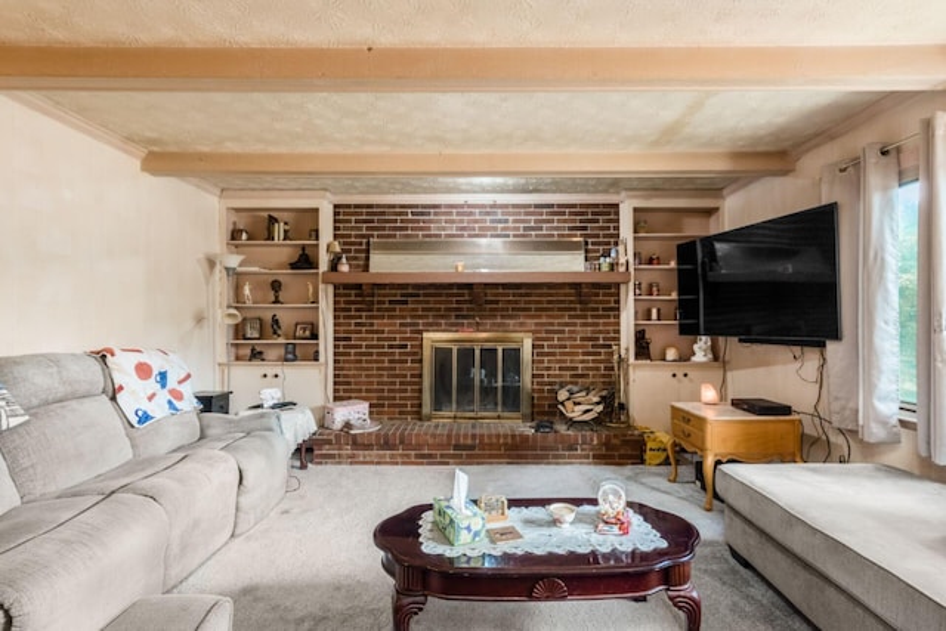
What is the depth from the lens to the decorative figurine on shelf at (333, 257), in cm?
426.6
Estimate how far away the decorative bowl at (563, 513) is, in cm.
185.3
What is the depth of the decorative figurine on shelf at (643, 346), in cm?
432.8
